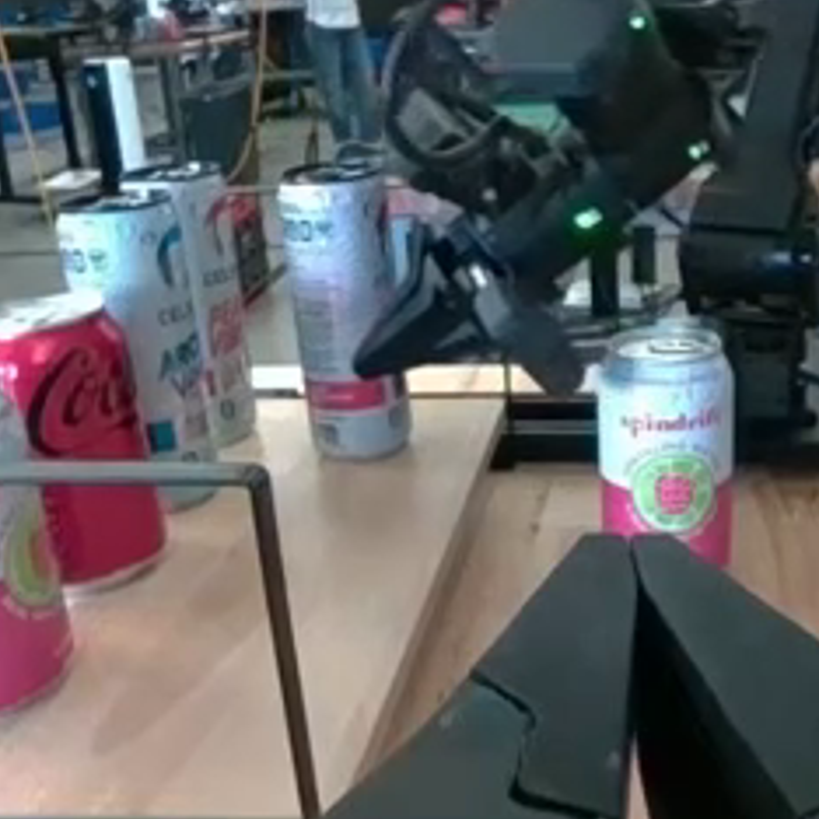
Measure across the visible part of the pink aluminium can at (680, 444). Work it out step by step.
Actual span ≈ 6.3 cm
Endpoints: (600, 444), (733, 444)
Apparent span = 733 - 600 = 133 px
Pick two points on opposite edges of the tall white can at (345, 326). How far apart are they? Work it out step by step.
Actual span ≈ 15.9 cm
Endpoints: (328, 167), (359, 456)
Apparent span = √((359 - 328)² + (456 - 167)²) = 291 px
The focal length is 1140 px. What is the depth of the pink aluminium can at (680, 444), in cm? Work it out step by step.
Distance from the camera = focal length × actual span / apparent span = 1140 × 6.3 / 133 = 54.0 cm
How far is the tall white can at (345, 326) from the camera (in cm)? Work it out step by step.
Distance from the camera = focal length × actual span / apparent span = 1140 × 15.9 / 291 = 62.3 cm
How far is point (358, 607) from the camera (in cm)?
48.4
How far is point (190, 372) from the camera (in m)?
0.568
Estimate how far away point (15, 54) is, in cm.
446.3
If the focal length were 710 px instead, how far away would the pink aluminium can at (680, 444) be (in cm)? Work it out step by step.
Distance from the camera = focal length × actual span / apparent span = 710 × 6.3 / 133 = 33.6 cm
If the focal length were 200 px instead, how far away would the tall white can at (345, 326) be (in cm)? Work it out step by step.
Distance from the camera = focal length × actual span / apparent span = 200 × 15.9 / 291 = 10.9 cm
